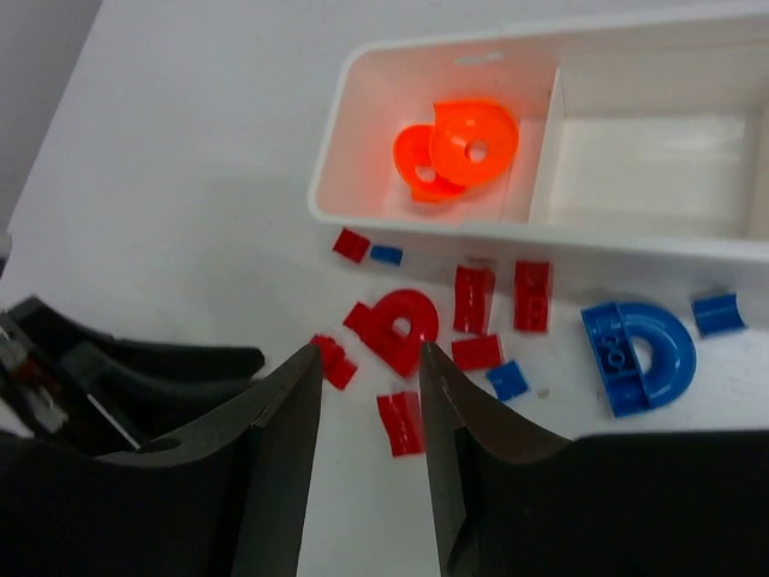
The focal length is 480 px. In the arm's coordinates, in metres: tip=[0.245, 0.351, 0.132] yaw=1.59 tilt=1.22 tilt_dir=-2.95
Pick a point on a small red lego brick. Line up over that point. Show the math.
Small red lego brick: pixel (476, 354)
Spot straight below the gripper: (467, 388)
Gap right in the image ≈ 0.008 m
Gap up in the image ≈ 0.016 m
Image right, in the arm's axes = (cos(yaw), sin(yaw)) = (cos(1.59), sin(1.59)) = (-0.019, 1.000)
Image up, in the arm's axes = (-sin(yaw), cos(yaw)) = (-1.000, -0.019)
Move = gap right × image right + gap up × image up = 0.008 × (-0.019, 1.000) + 0.016 × (-1.000, -0.019) = (-0.016, 0.008) m
Goal = tip + move = (0.245, 0.351) + (-0.016, 0.008) = (0.229, 0.359) m
Distance to move = √((-0.016)² + 0.008²) = 0.018 m
Lined up before moving (within 0.02 m)? 0.018 < 0.02, so yes
